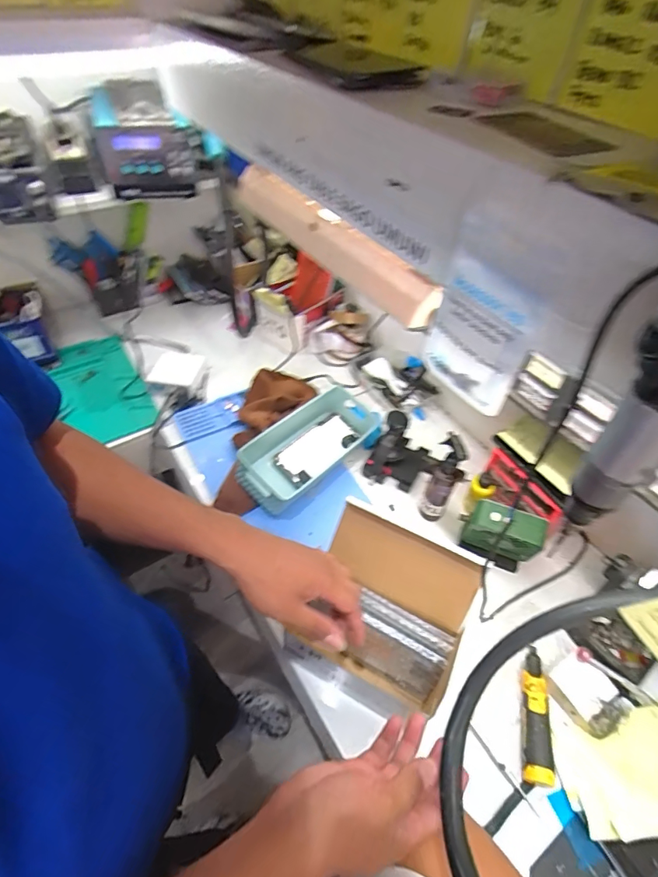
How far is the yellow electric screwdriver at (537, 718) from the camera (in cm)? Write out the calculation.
Edge pixels: (534, 648), (536, 787)
True size across the view ≈ 16.3 cm
Size in pixels = √((536 − 534)² + (787 − 648)²) = 139 px
Focal length ≈ 450 px
Distance from the camera = focal length × true size / size in pixels = 450 × 16.3 / 139 = 52.8 cm
